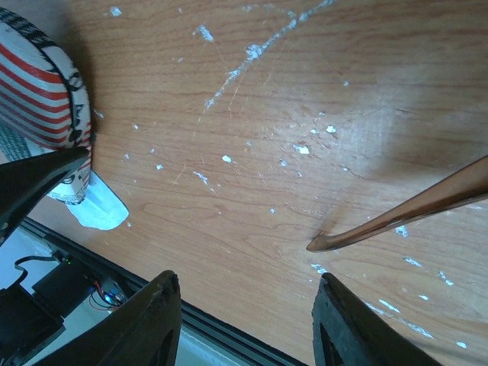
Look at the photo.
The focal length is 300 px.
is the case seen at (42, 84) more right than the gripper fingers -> no
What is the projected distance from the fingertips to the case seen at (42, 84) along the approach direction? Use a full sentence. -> In the pointing direction, the distance still to close between the jaws and the case seen at (42, 84) is 7.2 centimeters.
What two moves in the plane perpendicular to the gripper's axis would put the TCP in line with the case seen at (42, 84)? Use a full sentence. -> It's 9.7 centimeters to the left and 5.0 centimeters up in the gripper's frame.
